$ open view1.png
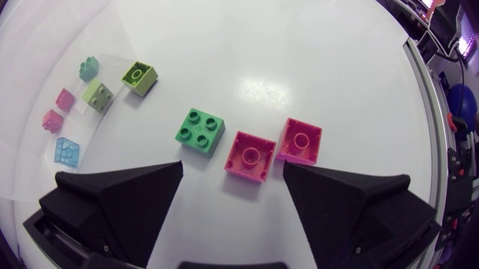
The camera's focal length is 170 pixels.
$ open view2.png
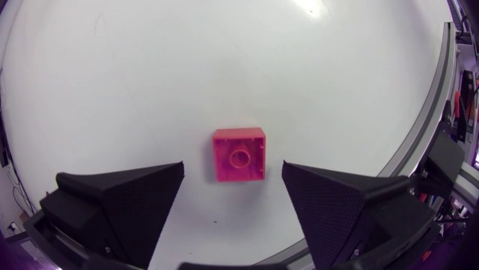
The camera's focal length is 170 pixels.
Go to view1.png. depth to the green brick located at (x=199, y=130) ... 13.7cm
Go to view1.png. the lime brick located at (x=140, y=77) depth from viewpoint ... 16.6cm
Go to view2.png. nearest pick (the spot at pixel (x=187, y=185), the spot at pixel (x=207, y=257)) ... the spot at pixel (x=187, y=185)
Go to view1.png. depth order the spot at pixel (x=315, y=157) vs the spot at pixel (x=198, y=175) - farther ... the spot at pixel (x=198, y=175)
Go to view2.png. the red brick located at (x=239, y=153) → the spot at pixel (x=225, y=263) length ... 17.0cm
